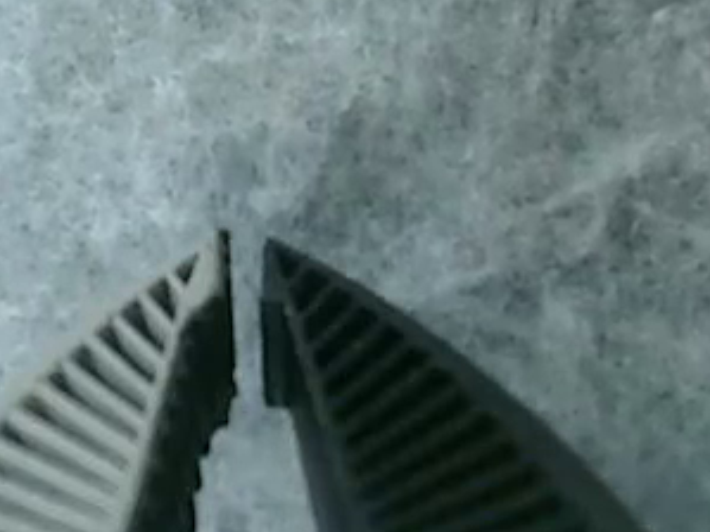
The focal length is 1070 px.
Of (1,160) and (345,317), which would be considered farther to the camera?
(1,160)

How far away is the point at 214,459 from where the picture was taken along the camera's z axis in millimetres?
151

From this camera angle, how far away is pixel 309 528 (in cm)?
15.2

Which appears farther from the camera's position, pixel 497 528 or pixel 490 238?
pixel 490 238

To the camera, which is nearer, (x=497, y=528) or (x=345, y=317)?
(x=497, y=528)

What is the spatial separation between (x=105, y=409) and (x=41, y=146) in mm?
60

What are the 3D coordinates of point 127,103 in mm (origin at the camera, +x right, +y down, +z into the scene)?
(-32, -23, 150)

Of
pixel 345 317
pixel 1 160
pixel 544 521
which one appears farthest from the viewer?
pixel 1 160

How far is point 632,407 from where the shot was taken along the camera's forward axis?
15.5 cm

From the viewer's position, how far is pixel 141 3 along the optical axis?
150 millimetres

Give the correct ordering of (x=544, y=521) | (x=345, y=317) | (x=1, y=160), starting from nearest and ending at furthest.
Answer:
(x=544, y=521)
(x=345, y=317)
(x=1, y=160)

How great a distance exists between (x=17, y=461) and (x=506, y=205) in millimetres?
82

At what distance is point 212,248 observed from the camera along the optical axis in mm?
125

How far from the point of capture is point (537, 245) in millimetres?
154

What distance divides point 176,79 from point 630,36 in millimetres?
66

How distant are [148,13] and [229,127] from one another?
2.0 cm

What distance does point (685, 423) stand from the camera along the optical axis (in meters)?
0.156

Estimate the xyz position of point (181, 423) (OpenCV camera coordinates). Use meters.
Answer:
(-0.017, 0.015, 0.104)

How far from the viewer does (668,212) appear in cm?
15.5

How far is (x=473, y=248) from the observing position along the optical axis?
15.3cm

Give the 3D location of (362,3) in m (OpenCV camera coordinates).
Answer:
(0.001, -0.038, 0.152)

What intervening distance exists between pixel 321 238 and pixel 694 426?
59 mm
